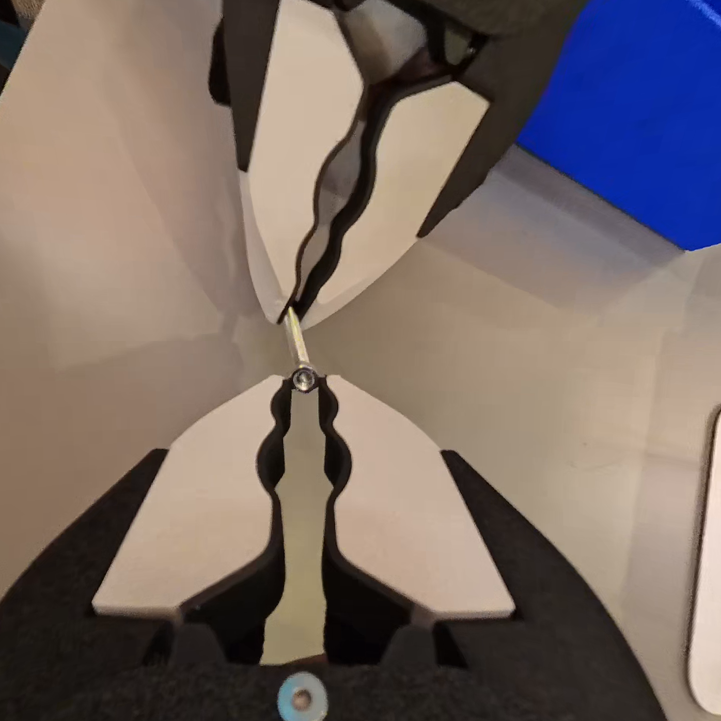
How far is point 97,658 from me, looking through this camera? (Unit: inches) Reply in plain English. About 2 in.
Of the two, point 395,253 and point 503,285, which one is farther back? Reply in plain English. The farther one is point 503,285.
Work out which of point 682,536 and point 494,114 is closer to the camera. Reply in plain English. Point 494,114 is in front.
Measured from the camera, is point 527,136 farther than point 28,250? Yes.
